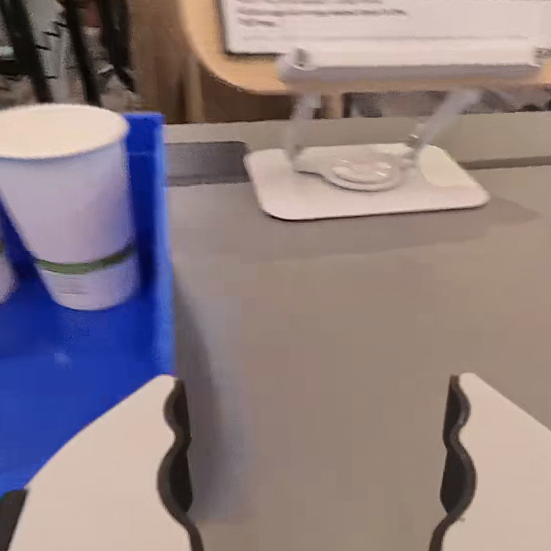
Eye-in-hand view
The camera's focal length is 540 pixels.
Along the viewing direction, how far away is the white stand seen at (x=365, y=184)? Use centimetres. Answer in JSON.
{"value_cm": 57.3}
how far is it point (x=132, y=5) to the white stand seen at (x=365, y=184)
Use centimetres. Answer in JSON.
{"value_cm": 128.1}
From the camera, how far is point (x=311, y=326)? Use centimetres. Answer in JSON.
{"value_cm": 38.6}
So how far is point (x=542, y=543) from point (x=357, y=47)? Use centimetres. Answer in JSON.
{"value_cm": 42.6}
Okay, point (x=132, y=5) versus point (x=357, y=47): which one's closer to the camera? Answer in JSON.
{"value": "point (x=357, y=47)"}
